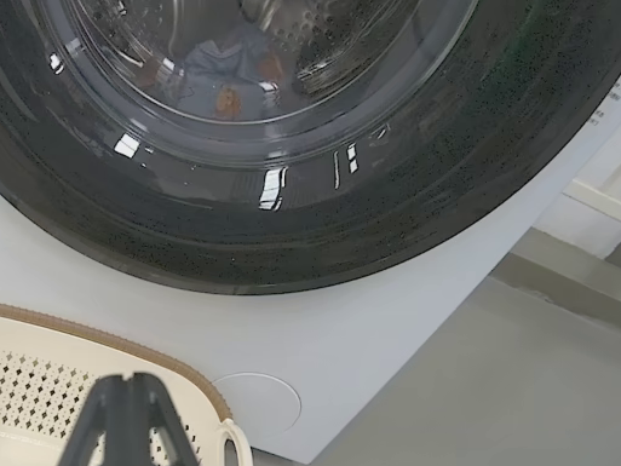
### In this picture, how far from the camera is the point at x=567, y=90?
Its depth is about 42.1 centimeters.

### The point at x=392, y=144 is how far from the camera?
The depth is 44.5 centimeters.

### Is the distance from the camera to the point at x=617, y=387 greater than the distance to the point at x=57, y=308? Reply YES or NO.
YES

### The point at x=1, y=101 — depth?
Close to 38.0 centimeters.

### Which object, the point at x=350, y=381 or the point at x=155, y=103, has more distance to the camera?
I think the point at x=350, y=381.

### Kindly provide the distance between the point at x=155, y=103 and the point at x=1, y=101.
Somewhere around 11.4 centimeters.

